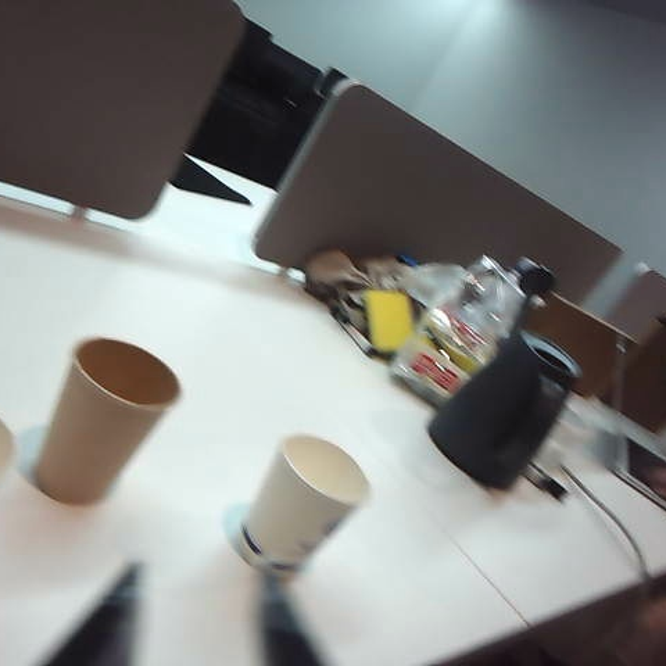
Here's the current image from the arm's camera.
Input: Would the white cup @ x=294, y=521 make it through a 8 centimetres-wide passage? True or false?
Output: True
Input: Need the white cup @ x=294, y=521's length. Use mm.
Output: It comes to about 98 millimetres.
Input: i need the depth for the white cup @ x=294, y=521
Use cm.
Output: 41.8 centimetres or so.
